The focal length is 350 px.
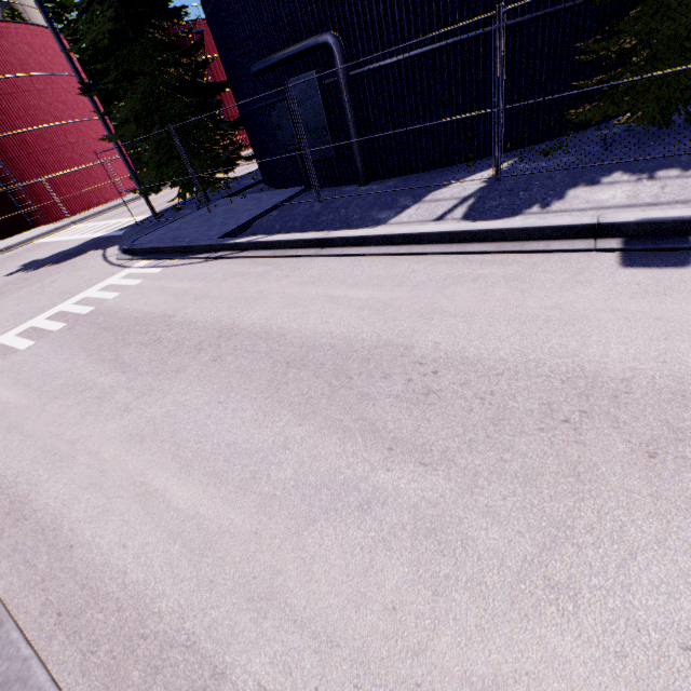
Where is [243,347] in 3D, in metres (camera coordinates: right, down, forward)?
(-1.56, 0.02, 5.27)

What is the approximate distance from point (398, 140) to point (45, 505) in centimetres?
1163

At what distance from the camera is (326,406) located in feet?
12.5

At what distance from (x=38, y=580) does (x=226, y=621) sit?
6.31ft

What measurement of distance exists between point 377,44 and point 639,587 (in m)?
12.1

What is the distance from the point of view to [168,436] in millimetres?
4047

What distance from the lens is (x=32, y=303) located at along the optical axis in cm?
1020

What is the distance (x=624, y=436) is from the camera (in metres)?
2.74

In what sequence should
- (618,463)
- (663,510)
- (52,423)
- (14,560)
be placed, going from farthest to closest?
(52,423) → (14,560) → (618,463) → (663,510)

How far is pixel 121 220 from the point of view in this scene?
19984mm

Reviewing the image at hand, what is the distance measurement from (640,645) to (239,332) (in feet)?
17.7

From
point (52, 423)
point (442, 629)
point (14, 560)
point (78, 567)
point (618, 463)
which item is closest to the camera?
point (442, 629)

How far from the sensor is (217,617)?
2416 mm

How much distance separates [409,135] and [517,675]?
11.9 meters

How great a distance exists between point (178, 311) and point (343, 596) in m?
6.25

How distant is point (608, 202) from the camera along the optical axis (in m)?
6.55

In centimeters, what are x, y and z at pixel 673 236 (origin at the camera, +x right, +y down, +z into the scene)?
(445, -147, 469)

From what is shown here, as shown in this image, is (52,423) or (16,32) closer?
(52,423)

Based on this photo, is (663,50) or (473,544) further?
(663,50)

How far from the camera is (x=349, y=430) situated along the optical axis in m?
3.47

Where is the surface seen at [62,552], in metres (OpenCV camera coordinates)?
(-2.58, 1.88, 3.14)

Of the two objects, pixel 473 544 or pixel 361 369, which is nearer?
pixel 473 544

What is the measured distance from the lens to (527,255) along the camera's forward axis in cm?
540
